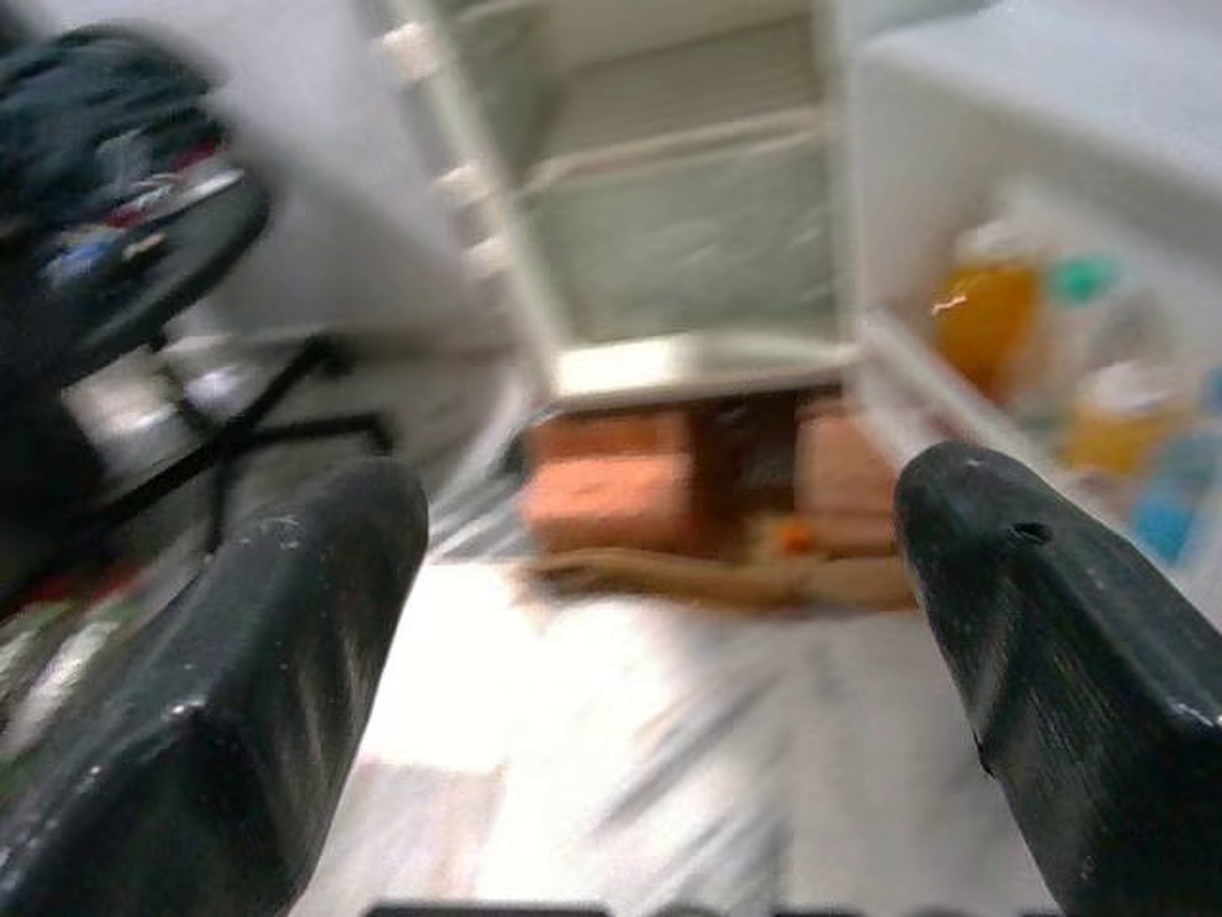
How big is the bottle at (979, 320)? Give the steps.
Actual size: about 11.1 cm
Edges: (960, 371), (1015, 229)
Apparent size = sqrt((1015 - 960)^2 + (371 - 229)^2) = 152 px
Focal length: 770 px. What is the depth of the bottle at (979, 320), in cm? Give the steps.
Depth = focal length * actual size / apparent size = 770 * 11.1 / 152 = 56.2 cm
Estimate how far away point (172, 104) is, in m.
1.011
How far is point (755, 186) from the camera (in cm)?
80.4
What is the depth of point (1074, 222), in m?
0.442
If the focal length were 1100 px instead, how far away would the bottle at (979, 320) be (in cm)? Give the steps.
Depth = focal length * actual size / apparent size = 1100 * 11.1 / 152 = 80.3 cm
